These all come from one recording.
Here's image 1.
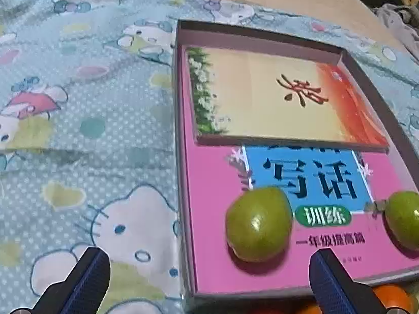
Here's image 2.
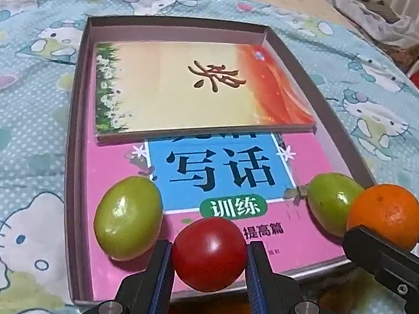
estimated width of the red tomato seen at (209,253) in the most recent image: 3 cm.
